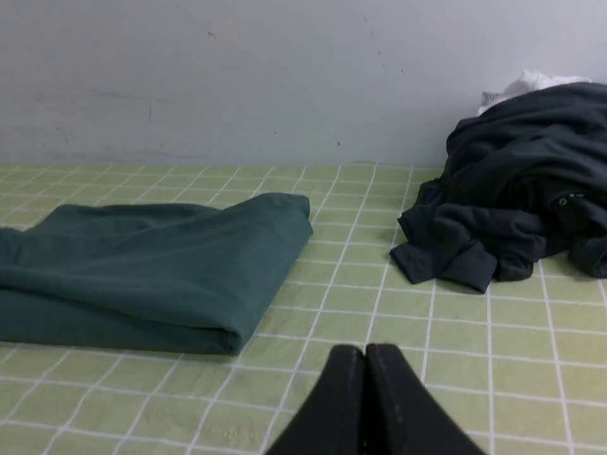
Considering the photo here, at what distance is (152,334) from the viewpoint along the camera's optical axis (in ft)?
1.532

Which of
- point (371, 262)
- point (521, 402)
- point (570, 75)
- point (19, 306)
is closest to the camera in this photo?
point (521, 402)

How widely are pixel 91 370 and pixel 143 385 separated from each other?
51 millimetres

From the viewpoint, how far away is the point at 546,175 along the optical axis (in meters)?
0.511

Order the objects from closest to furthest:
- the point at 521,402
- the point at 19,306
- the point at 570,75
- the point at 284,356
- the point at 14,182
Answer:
the point at 521,402, the point at 284,356, the point at 19,306, the point at 570,75, the point at 14,182

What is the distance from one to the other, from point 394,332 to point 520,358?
9.9 cm

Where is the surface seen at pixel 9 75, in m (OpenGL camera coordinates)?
(-0.409, 0.213, -0.843)

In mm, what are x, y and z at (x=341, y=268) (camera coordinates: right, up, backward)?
(37, -41, -559)

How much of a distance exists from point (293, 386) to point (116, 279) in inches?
7.19

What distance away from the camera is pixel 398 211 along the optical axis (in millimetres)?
655

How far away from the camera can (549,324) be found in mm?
452

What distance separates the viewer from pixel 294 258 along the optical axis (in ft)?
1.812

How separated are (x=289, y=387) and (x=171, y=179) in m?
0.454

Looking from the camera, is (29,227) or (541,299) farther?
(29,227)

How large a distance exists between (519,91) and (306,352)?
37.0 centimetres

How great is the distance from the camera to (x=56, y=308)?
491 millimetres

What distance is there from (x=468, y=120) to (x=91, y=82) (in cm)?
52.1

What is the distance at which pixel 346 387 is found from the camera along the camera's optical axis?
0.094 meters

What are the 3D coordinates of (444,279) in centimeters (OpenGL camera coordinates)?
(13.0, -4.8, -52.3)

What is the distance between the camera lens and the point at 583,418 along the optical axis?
0.365 metres

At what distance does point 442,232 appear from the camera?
1.765 ft

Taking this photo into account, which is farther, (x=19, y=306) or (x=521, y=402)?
(x=19, y=306)

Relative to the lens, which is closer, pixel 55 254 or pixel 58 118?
pixel 55 254
